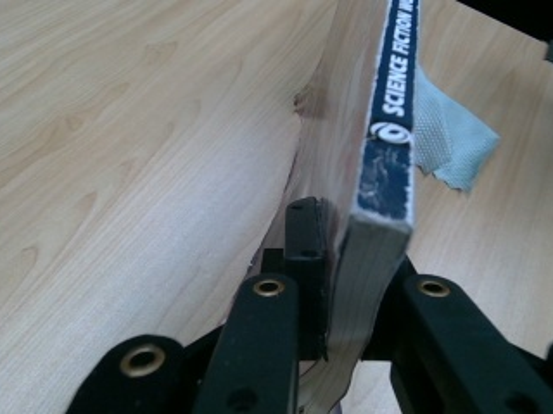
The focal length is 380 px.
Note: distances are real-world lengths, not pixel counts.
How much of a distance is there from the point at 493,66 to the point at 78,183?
0.426 meters

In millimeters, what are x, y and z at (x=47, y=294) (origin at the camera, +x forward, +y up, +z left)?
(234, -53, 140)

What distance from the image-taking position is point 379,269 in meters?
0.066

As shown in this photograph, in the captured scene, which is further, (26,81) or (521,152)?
(521,152)

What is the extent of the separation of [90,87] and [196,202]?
0.143 meters

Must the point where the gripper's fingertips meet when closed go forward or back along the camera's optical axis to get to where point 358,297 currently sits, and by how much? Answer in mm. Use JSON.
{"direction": "back", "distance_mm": 42}

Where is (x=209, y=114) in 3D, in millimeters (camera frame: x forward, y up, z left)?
(320, 78, 56)

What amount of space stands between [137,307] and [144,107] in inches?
6.56

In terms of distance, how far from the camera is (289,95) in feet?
1.122

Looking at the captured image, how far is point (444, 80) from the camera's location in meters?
0.380

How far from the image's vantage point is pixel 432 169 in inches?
12.49

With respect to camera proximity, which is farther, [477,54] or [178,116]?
[477,54]

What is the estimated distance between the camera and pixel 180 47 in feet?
1.167

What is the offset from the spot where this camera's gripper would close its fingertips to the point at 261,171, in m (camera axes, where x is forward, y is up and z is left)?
(0.184, 0.036, 0.026)

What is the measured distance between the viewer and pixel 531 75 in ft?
1.329

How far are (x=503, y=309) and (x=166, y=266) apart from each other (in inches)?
9.40

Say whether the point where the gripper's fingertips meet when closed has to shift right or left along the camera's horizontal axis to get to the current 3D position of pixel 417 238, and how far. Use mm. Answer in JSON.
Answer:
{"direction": "right", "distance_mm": 94}

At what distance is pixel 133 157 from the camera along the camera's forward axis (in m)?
0.290

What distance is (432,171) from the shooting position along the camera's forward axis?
12.48 inches

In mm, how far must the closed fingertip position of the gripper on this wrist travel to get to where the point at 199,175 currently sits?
193

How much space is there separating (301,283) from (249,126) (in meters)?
0.254

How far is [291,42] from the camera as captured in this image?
0.380 metres

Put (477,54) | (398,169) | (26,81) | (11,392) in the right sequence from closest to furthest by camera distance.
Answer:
(398,169), (11,392), (26,81), (477,54)

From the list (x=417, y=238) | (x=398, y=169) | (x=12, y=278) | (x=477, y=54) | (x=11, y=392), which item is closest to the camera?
(x=398, y=169)

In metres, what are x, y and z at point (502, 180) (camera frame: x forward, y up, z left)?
(0.323, 0.024, -0.200)

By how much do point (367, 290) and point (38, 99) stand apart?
1.083 feet

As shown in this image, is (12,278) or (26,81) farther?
(26,81)
